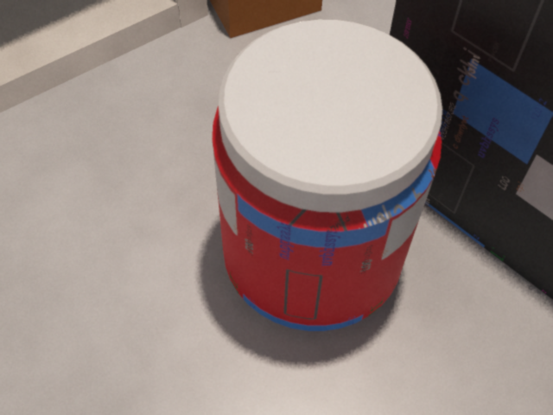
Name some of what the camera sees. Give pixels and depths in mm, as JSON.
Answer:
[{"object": "jar", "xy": [323, 169], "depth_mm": 240}]

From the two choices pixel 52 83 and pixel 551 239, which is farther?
pixel 52 83

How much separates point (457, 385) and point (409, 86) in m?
0.136

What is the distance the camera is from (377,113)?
25.3 centimetres

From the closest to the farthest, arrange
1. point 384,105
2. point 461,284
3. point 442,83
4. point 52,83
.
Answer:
point 384,105 → point 442,83 → point 461,284 → point 52,83

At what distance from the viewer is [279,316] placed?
320 mm

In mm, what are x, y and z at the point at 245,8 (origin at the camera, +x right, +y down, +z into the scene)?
(-17, -108, 409)

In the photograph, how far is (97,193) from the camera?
36.9cm

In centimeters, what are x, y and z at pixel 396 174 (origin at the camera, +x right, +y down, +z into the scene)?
(3.8, -1.1, 24.1)

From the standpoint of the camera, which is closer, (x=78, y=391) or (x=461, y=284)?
(x=78, y=391)

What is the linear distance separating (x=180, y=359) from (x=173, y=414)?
0.024m

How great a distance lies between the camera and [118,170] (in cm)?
37.6

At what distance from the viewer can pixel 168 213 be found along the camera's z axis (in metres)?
0.363

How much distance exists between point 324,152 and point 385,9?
221 millimetres

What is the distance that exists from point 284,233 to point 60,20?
218mm

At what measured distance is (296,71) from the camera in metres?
0.262

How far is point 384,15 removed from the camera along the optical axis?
0.434 m

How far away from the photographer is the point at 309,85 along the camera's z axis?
0.259 metres
